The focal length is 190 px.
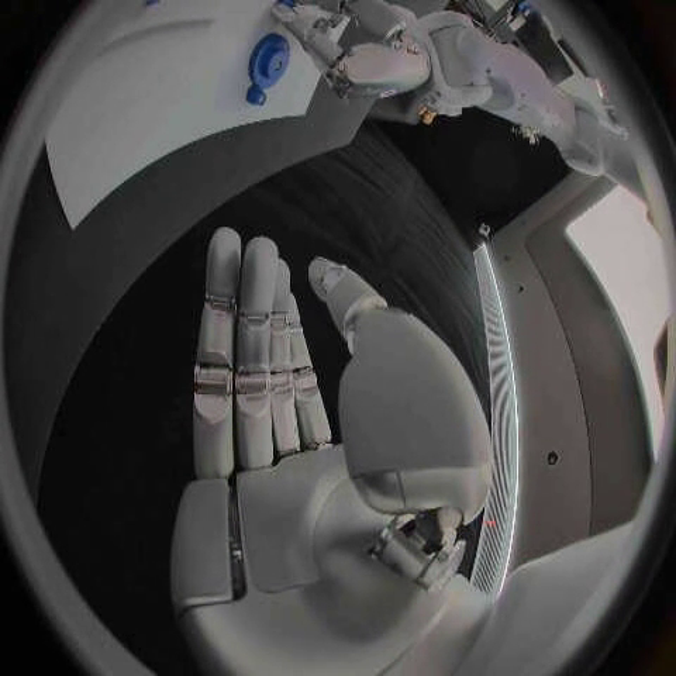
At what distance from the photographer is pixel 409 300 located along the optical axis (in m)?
0.966

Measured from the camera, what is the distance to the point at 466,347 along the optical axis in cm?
126.5

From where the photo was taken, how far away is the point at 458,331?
4.066 feet
